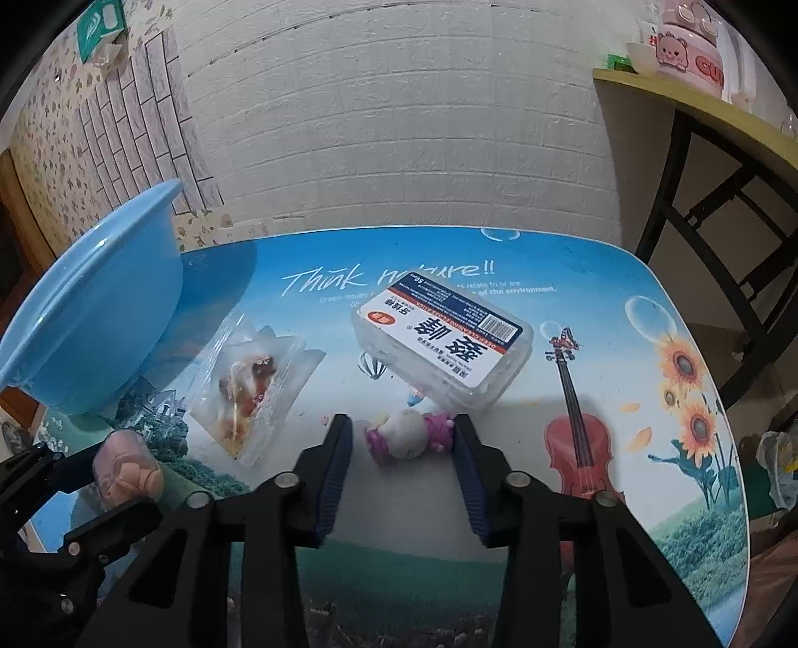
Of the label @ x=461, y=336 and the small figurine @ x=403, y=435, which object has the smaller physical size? The small figurine
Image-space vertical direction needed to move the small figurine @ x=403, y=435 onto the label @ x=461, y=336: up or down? Up
